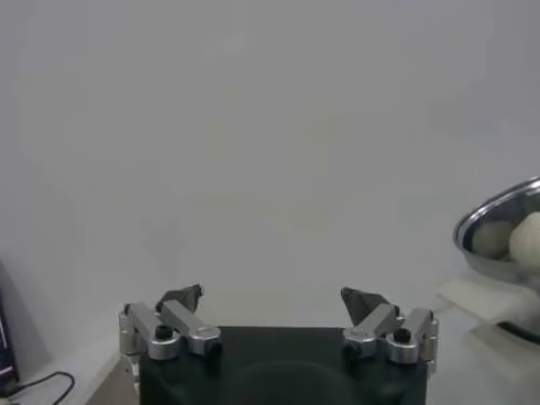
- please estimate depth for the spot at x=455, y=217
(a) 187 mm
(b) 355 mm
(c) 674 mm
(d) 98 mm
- c
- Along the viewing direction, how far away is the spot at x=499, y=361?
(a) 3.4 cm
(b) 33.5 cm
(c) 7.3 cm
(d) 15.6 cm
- b
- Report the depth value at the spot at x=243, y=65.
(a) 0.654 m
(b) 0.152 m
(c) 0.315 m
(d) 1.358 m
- a
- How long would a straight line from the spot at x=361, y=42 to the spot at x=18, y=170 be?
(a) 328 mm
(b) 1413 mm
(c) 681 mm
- c
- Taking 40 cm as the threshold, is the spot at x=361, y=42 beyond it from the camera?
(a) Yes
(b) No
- a
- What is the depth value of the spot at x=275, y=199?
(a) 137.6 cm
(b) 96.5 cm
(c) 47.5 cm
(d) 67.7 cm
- d
